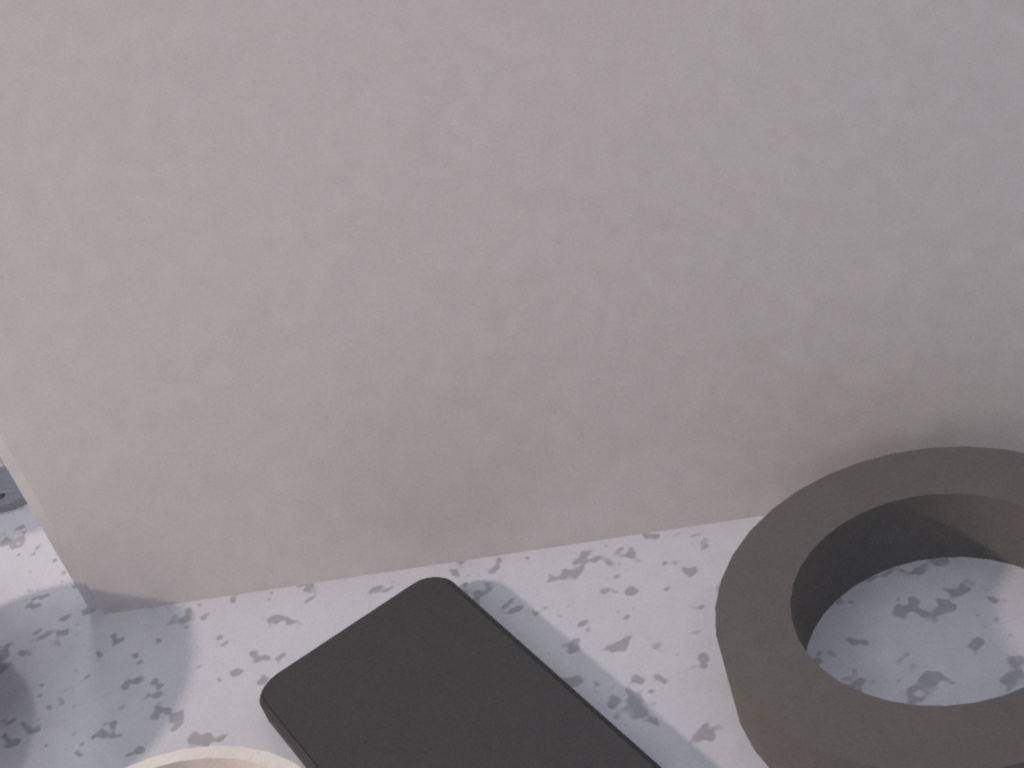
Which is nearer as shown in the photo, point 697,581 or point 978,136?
point 978,136

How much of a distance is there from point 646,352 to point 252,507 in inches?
5.42

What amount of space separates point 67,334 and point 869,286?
0.755 feet

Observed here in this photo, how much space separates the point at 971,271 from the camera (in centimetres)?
41.5

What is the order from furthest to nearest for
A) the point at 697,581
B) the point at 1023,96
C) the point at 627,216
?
the point at 697,581, the point at 627,216, the point at 1023,96

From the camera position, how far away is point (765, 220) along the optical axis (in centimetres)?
41.1

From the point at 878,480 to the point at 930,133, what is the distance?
0.329ft

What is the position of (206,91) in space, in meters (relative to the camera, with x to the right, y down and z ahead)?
(-0.080, -0.076, 0.401)

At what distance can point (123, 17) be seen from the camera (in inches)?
15.37

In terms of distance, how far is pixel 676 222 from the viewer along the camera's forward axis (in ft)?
1.35

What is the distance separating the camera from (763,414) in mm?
449

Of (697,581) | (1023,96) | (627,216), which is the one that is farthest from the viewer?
(697,581)

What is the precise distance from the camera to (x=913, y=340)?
429 millimetres

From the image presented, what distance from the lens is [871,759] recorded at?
0.36 meters

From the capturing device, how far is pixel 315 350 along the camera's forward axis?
447 millimetres

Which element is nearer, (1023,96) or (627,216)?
(1023,96)

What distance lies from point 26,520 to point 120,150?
0.21 m

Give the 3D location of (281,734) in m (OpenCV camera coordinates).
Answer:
(-0.066, 0.101, 0.444)

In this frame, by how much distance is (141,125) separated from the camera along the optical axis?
16.07 inches

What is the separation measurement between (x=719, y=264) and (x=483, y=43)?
3.51 inches

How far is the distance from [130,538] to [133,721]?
6.0cm

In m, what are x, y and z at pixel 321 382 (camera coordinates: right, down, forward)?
(-0.056, 0.000, 0.454)
